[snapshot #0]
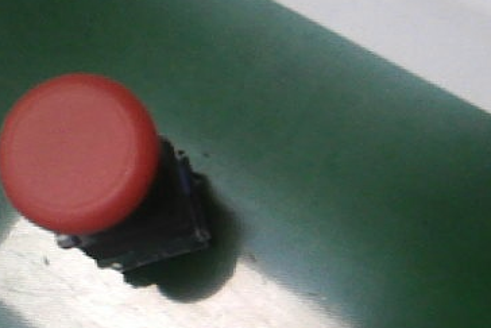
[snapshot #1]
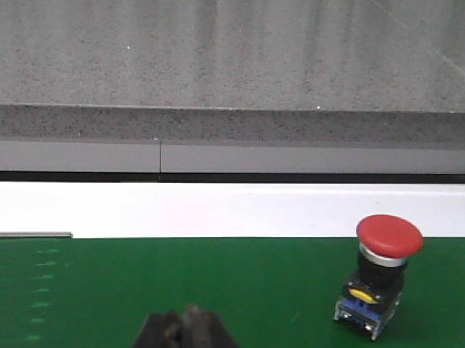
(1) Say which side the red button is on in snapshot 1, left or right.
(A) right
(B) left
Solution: (A)
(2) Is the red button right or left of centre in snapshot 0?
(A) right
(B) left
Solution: (B)
